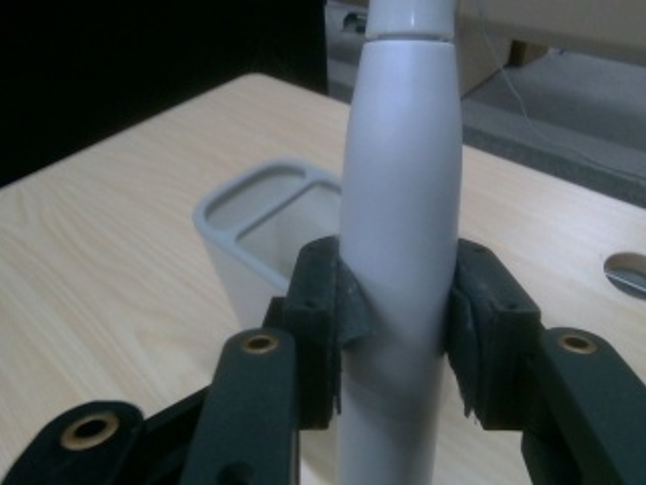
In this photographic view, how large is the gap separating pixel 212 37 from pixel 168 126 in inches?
27.15

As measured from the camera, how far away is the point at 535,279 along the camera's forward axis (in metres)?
0.333

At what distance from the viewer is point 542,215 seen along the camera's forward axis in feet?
1.256

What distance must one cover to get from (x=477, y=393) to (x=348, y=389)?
3.0 cm

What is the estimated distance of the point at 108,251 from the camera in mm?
393

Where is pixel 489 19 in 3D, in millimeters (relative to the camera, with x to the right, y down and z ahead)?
(572, -764, 1461)

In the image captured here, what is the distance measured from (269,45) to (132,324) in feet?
3.675

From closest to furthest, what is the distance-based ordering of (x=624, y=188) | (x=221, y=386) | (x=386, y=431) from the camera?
1. (x=221, y=386)
2. (x=386, y=431)
3. (x=624, y=188)

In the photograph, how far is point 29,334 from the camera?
336mm

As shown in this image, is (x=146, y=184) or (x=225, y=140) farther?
(x=225, y=140)

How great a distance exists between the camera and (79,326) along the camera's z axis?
338mm

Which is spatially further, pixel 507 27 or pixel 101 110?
pixel 507 27

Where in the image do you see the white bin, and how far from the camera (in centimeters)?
(257, 229), 24.1 centimeters

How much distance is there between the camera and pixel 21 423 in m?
0.287

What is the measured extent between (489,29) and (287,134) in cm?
130.9

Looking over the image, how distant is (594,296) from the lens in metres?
0.317

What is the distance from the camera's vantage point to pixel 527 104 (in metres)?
1.786

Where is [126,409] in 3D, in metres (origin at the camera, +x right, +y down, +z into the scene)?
(-0.028, 0.024, 0.064)
